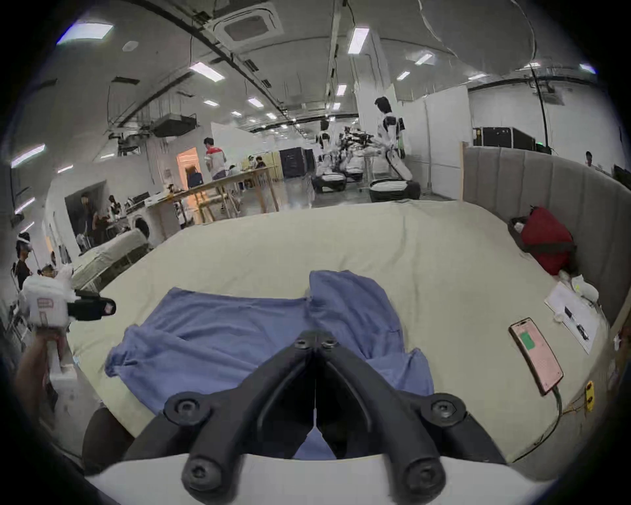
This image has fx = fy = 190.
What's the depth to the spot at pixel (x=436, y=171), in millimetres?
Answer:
Its depth is about 2483 mm.
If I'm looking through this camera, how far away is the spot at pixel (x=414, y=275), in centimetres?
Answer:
Approximately 39.8 cm.
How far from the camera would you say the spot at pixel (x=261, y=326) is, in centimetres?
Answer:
It's roughly 32.9 cm from the lens.
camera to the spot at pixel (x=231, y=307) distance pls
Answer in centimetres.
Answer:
About 38.0 cm from the camera.
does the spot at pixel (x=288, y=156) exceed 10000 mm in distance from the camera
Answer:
no
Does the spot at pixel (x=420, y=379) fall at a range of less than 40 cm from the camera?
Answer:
yes
